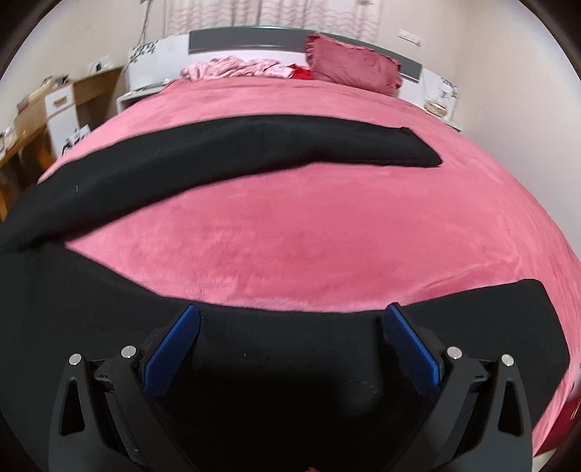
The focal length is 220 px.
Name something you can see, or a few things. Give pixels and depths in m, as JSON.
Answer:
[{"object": "pants", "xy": [254, 145], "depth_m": 0.211}, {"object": "red pillow", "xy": [354, 65], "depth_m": 1.134}]

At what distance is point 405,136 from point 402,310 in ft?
1.13

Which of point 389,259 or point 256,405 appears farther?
point 389,259

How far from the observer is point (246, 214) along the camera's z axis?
16.8cm

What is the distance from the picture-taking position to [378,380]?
0.269 ft

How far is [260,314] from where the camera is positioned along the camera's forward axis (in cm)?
10.3

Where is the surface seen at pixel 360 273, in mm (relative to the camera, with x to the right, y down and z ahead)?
(46, 20, 144)

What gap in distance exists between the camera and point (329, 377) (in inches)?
3.28

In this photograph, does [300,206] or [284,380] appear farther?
[300,206]

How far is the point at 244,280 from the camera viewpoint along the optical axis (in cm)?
13.0

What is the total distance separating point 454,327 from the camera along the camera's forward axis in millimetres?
106

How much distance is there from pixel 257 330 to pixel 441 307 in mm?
113

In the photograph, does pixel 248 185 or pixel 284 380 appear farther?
pixel 248 185

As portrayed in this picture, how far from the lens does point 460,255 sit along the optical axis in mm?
169

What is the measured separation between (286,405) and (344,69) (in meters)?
1.70

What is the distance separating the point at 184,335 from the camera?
0.08m

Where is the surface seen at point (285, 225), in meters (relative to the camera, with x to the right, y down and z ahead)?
(-0.005, -0.013, 0.165)

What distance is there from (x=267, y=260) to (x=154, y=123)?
0.38m
